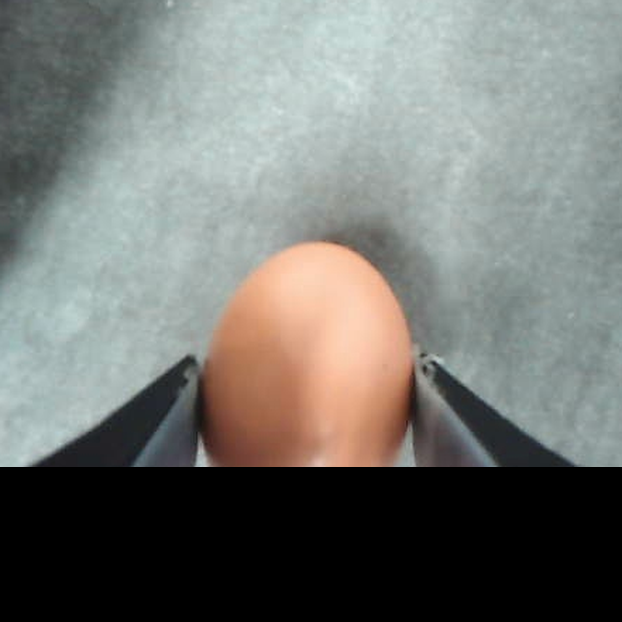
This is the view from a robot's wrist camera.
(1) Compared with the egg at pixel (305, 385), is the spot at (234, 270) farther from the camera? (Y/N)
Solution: Y.
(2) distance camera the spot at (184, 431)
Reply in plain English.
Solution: It's roughly 10.8cm from the lens.
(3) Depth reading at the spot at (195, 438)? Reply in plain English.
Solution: Close to 11.6cm.
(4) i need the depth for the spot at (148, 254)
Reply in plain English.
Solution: 16.0cm or so.
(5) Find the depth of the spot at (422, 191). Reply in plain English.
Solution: 15.6cm from the camera.
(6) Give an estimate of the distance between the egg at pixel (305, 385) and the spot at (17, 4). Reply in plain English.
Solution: About 13.6cm.
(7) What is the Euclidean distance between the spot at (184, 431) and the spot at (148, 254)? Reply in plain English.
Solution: They're about 6.2cm apart.
